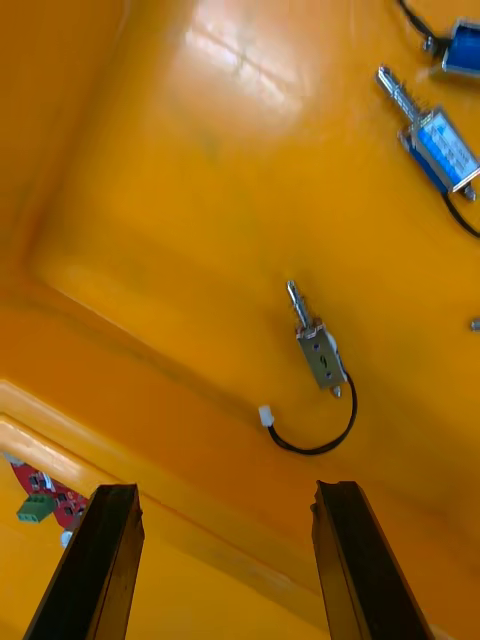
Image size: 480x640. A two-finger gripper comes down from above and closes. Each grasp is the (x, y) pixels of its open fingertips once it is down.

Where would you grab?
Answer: [[276, 344], [349, 315]]

